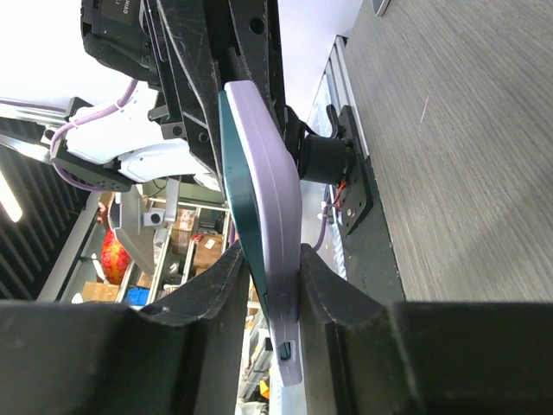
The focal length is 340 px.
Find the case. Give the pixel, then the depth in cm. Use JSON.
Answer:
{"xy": [272, 190], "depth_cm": 8.9}

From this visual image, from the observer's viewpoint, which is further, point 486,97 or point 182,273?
point 182,273

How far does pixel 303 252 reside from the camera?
0.404 ft

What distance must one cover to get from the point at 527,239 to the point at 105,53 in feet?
0.99

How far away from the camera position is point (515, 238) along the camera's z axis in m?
0.19

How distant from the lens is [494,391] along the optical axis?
0.03 meters

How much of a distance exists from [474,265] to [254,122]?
0.630 ft

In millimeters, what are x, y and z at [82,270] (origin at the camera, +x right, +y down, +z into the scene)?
(-2317, 748, 3982)

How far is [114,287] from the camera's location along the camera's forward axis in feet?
11.49

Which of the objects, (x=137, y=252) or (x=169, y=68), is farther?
(x=137, y=252)

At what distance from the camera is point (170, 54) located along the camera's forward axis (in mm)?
175

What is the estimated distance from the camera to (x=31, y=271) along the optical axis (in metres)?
3.66

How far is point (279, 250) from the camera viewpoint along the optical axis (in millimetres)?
97

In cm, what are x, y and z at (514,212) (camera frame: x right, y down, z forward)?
(13.8, 0.3, 19.5)

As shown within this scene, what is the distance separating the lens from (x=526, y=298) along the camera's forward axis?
17.9 centimetres

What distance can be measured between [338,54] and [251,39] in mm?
515

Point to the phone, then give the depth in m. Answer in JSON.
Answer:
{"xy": [235, 173], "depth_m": 0.102}

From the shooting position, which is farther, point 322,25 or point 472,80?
point 322,25

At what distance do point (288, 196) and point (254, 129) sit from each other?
0.02 m
